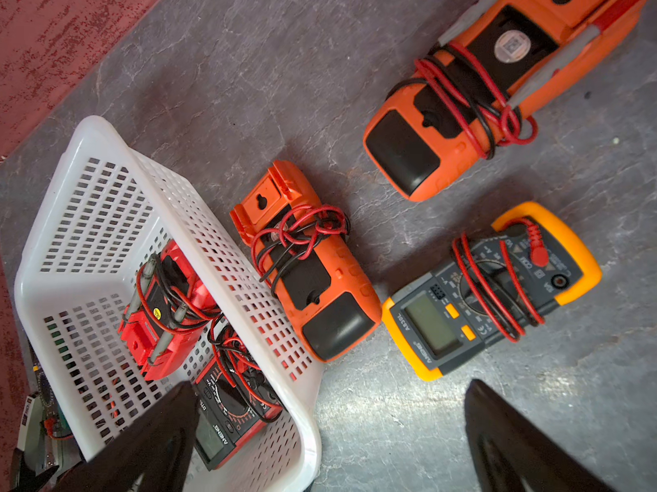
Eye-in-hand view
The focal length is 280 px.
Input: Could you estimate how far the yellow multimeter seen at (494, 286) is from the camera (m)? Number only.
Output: 0.189
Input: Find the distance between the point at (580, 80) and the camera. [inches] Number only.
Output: 7.8
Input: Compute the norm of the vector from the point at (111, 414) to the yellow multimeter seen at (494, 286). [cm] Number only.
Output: 41.2
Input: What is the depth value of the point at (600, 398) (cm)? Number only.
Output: 21.0
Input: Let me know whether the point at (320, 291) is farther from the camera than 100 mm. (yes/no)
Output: Yes
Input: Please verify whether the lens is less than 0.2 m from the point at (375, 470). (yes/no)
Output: No
